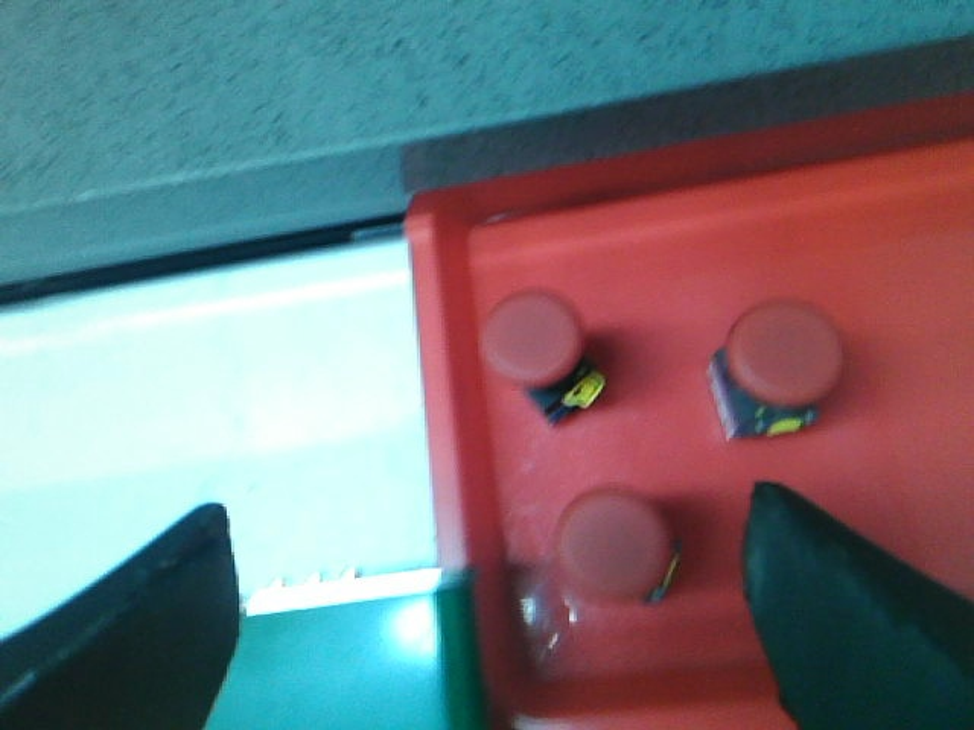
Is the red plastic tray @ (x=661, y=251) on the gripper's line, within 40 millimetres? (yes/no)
no
